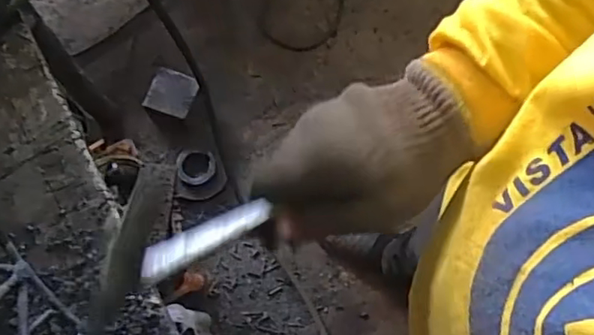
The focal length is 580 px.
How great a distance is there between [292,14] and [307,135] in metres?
1.128

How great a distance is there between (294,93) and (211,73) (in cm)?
19.5

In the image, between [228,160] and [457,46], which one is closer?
[457,46]

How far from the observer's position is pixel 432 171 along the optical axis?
32.1cm

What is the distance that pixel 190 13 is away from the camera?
134.8cm

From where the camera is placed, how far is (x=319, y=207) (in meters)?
0.319

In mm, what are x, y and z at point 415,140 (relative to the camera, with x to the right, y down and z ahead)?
(66, -15, 321)

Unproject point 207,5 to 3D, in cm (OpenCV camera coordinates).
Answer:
(-21.0, -37.9, 136.1)

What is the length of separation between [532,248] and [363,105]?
127mm

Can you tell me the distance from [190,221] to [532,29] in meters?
1.004

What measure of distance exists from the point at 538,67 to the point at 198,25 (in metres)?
1.126

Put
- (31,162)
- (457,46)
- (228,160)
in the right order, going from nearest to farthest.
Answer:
(457,46), (31,162), (228,160)

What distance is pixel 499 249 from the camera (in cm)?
26.8

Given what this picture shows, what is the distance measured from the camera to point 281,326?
120.5 cm

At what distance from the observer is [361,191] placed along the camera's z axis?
0.316 meters

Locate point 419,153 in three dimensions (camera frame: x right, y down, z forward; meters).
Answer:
(0.068, -0.008, 0.320)

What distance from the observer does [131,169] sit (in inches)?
43.98

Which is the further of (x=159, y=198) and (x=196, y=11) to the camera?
(x=196, y=11)

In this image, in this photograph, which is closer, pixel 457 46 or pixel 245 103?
pixel 457 46

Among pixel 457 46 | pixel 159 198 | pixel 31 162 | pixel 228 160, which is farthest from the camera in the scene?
pixel 228 160

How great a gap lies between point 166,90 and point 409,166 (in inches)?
39.11

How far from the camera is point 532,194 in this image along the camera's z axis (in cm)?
27.1

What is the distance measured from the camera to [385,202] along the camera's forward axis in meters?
0.317
